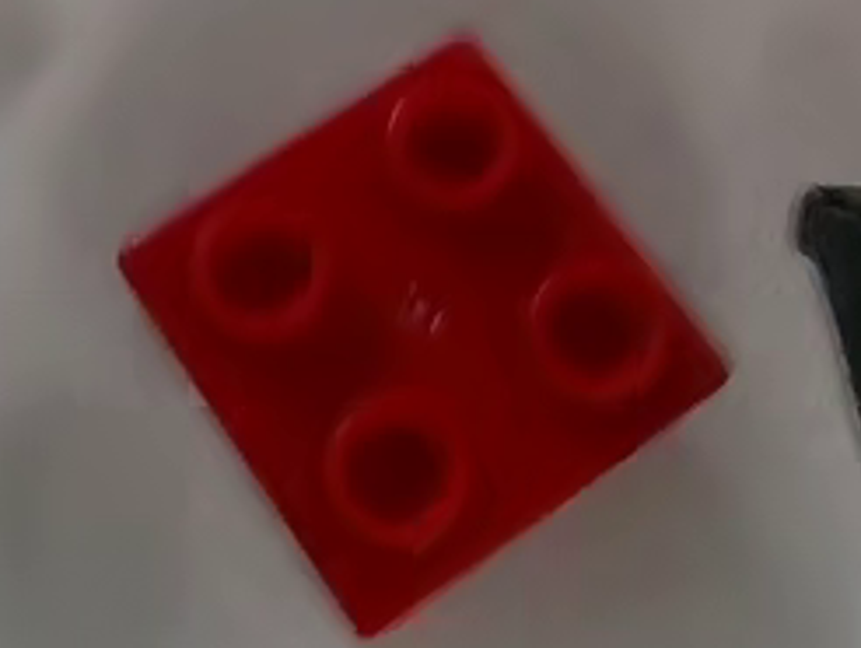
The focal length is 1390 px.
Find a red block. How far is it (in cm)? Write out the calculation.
Position in the image: (421, 327)
Edges: (292, 136), (551, 511)
Apparent size = sqrt((551 - 292)^2 + (511 - 136)^2) = 456 px
Physical size: about 3.5 cm
Depth = focal length * physical size / apparent size = 1390 * 3.5 / 456 = 10.7 cm
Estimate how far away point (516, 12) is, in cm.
13.7
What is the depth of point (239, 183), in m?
0.112
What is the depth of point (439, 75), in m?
0.113
